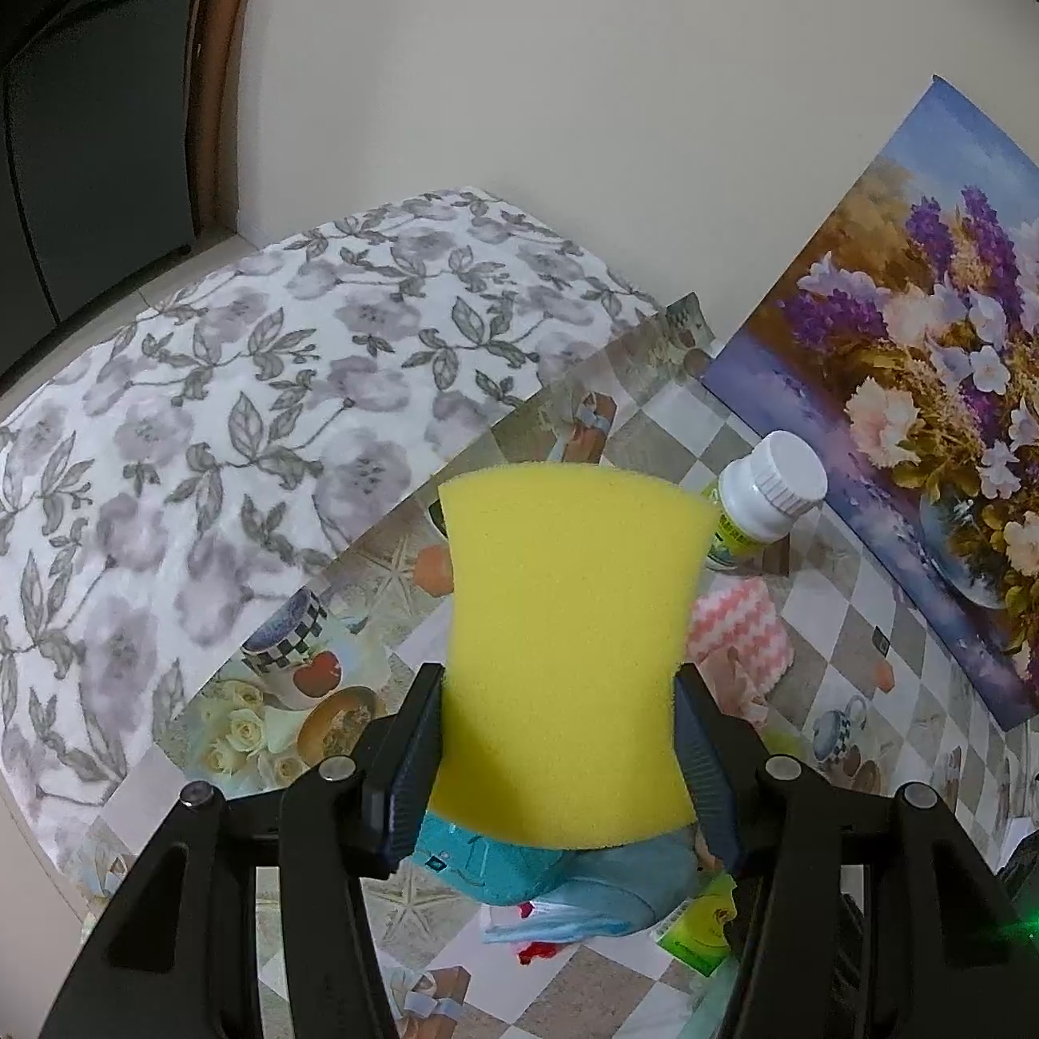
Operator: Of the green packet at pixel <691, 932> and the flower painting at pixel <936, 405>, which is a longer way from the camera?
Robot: the flower painting
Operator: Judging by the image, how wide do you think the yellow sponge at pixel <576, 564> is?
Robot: 57 millimeters
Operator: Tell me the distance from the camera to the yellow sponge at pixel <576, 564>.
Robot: 119 millimeters
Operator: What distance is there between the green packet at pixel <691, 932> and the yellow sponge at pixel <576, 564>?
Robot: 240 millimeters
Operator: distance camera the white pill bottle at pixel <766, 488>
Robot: 265 millimeters
